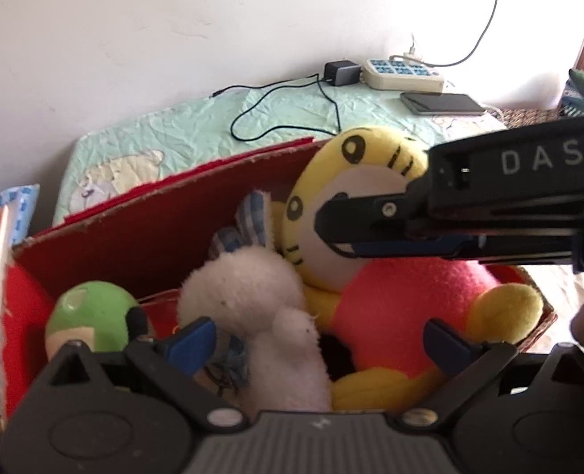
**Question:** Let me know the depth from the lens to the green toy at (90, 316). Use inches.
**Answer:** Looking through the camera, the green toy at (90, 316) is about 5.9 inches away.

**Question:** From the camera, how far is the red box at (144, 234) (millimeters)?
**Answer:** The depth of the red box at (144, 234) is 216 millimeters.

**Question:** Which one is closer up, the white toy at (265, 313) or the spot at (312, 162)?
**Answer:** Between the white toy at (265, 313) and the spot at (312, 162), the one more in the foreground is the white toy at (265, 313).

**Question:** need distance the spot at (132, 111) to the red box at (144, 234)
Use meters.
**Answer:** Between the spot at (132, 111) and the red box at (144, 234), the distance is 0.433 meters.

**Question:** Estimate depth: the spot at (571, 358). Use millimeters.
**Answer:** In camera coordinates, the spot at (571, 358) has a depth of 64 millimeters.

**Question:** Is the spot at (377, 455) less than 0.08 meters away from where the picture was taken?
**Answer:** Yep.

